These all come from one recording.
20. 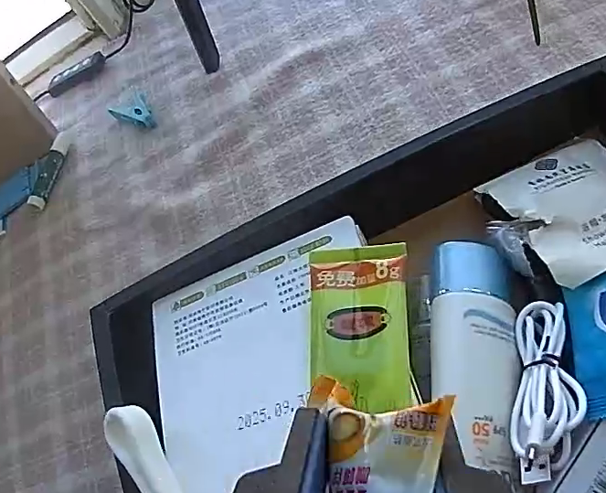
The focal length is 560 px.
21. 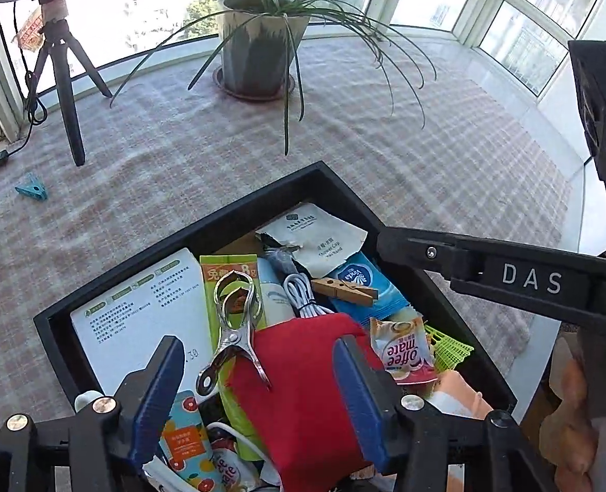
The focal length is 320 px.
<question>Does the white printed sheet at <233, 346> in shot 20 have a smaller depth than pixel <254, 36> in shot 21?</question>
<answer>yes</answer>
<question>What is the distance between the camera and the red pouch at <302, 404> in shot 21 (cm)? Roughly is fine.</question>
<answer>about 18 cm</answer>
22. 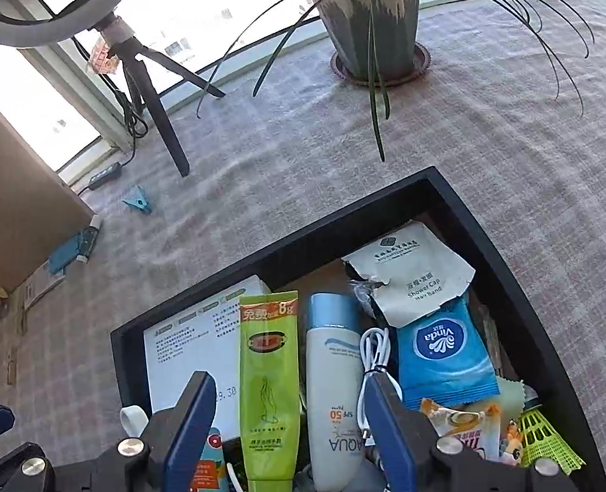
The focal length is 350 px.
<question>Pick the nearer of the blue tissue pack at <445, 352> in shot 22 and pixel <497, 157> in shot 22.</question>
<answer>the blue tissue pack at <445, 352> in shot 22</answer>
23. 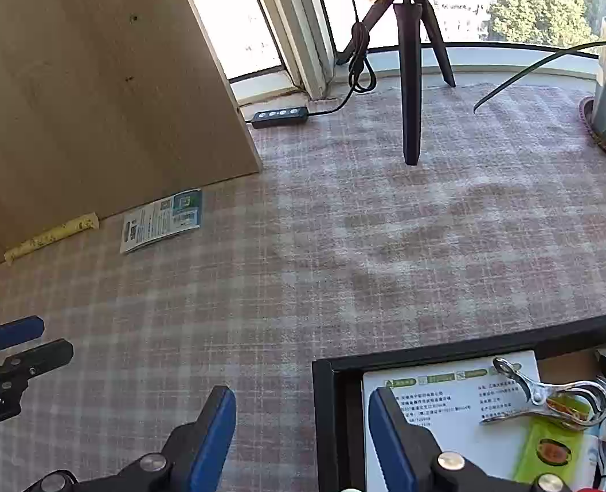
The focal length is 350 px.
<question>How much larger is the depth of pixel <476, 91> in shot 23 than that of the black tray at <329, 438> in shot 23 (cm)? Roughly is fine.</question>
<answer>about 18 cm</answer>
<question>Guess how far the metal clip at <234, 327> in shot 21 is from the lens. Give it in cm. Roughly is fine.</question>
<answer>about 22 cm</answer>
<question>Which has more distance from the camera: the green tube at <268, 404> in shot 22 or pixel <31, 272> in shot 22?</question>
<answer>pixel <31, 272> in shot 22</answer>
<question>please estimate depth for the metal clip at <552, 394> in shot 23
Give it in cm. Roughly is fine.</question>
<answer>about 15 cm</answer>
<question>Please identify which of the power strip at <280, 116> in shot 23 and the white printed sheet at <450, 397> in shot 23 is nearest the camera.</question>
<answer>the white printed sheet</answer>
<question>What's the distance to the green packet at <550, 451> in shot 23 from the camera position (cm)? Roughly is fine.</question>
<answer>about 14 cm</answer>
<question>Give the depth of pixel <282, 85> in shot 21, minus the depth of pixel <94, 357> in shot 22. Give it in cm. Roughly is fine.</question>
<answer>15 cm</answer>
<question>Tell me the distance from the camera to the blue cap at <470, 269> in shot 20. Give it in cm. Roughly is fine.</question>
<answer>about 24 cm</answer>
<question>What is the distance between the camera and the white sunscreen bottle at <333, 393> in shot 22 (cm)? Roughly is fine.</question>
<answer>about 21 cm</answer>
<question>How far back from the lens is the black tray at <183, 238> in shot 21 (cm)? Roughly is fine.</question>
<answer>about 26 cm</answer>
